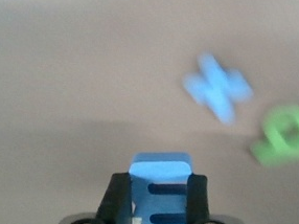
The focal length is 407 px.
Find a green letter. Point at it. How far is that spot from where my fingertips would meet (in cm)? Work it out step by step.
Where the fingertips would meet: at (157, 213), depth: about 16.4 cm
Green letter: at (286, 136), depth: about 20.9 cm
Forward = object depth - fingertip depth = 20.9 - 16.4 = 4.5 cm
Right of the fingertips: about 6.3 cm
Down from the fingertips: about -2.3 cm
Straight-line distance = sqrt(forward^2 + right^2 + down^2) = sqrt(4.5^2 + 6.3^2 + (-2.3)^2) = 8.1 cm
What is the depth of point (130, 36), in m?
0.210
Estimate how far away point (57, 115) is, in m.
0.217
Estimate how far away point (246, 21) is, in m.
0.207
